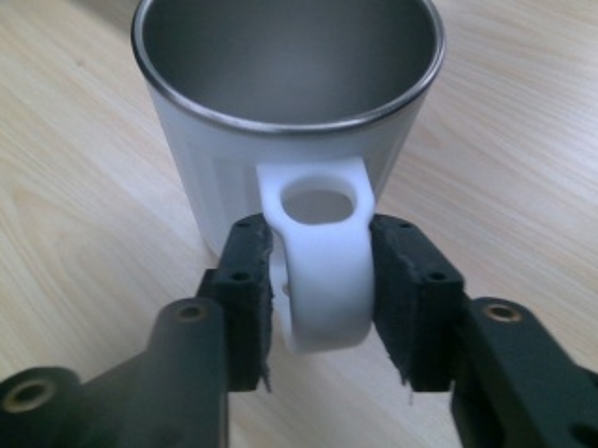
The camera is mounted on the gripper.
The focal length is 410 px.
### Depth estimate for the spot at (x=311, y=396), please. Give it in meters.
Maybe 0.158 meters.

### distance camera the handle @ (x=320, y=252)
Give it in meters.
0.090 meters.

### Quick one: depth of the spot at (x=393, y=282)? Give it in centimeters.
The depth is 8.3 centimeters.

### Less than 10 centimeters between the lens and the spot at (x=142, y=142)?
no

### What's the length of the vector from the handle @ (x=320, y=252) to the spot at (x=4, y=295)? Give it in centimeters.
Approximately 15.8 centimeters.

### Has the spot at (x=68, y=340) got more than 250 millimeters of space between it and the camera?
no

